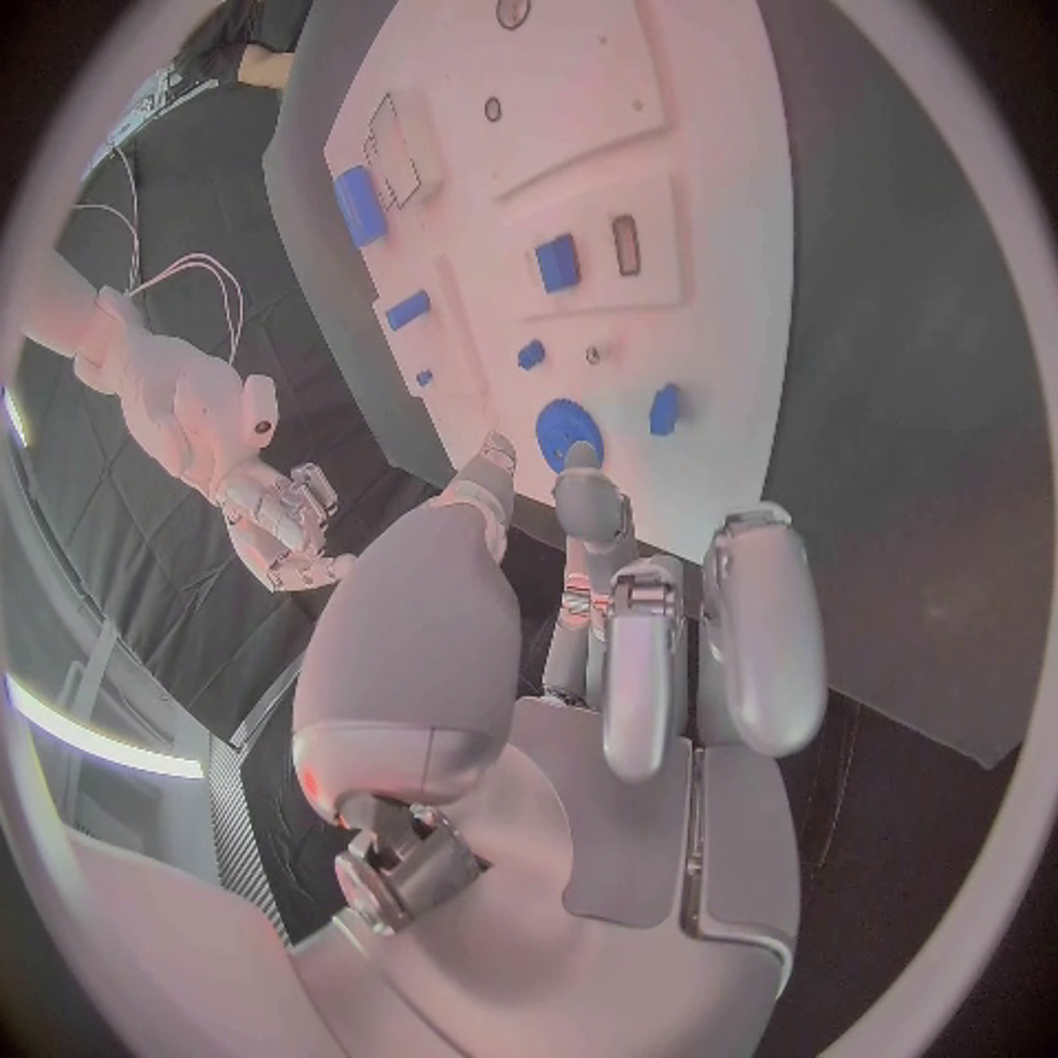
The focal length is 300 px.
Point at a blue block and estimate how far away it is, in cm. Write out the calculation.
Pixel: (556, 258)
Opposite edges: (553, 242), (564, 287)
Size in pixels = √((564 - 553)² + (287 - 242)²) = 46 px
Real size ≈ 1.9 cm
Distance from the camera = focal length × real size / size in pixels = 300 × 1.9 / 46 = 12.4 cm
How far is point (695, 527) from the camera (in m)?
0.201
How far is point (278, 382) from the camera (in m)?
0.716
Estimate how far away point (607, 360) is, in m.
0.169
